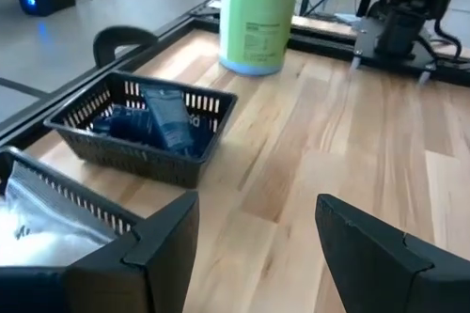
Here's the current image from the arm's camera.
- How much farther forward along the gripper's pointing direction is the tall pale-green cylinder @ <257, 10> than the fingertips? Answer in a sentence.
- Counting only the direction the gripper points, the tall pale-green cylinder @ <257, 10> is ahead of the jaw tips by 0.349 m.
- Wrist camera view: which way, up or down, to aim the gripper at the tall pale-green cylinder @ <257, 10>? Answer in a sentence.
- For the jaws to point directly at the tall pale-green cylinder @ <257, 10>, the camera frame direction is up.
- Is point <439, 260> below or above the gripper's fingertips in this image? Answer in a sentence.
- In the image, point <439, 260> is below the gripper's fingertips.
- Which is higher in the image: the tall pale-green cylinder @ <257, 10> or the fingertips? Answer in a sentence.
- In the image, the tall pale-green cylinder @ <257, 10> appears higher than the fingertips.
